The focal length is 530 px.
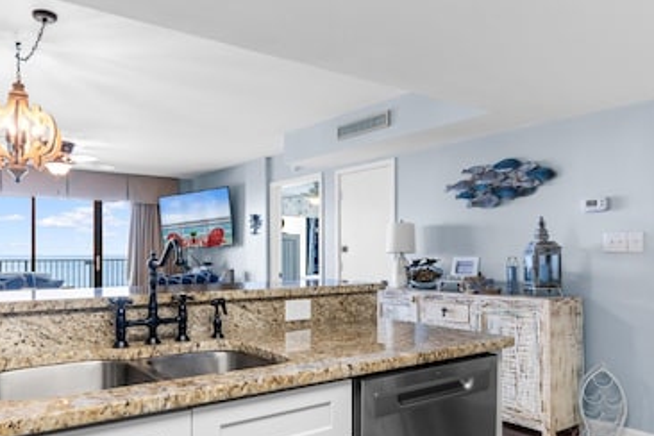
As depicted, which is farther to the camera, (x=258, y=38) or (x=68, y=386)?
(x=258, y=38)

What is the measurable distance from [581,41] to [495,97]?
0.80m

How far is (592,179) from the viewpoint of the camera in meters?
3.82

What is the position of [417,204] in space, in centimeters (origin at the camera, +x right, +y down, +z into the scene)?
(77, -10, 488)

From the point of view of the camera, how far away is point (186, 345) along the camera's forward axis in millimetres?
1671

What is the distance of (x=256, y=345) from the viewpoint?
1.70 m

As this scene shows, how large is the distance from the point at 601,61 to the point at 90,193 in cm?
639

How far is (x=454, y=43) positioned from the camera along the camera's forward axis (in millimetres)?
2541

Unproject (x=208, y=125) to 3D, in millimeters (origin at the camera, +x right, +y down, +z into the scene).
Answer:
(-1119, -844, 4891)

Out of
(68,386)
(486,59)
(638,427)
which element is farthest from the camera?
(638,427)

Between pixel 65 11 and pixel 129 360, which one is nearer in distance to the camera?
pixel 129 360

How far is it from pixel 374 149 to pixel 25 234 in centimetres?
518

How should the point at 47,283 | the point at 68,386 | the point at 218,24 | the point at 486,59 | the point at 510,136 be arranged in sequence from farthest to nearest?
the point at 47,283 → the point at 510,136 → the point at 486,59 → the point at 218,24 → the point at 68,386

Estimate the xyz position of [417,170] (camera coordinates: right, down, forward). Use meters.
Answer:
(0.77, -0.40, 4.90)

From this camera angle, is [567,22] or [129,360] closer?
[129,360]

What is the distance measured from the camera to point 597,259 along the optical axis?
3.76 m

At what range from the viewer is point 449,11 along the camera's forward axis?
223cm

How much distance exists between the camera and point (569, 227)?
3.91 m

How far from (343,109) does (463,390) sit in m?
3.18

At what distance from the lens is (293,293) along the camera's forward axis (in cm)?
211

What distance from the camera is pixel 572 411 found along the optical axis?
3620 millimetres

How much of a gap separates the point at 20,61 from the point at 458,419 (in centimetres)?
312

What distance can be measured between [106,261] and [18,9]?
5.79 m
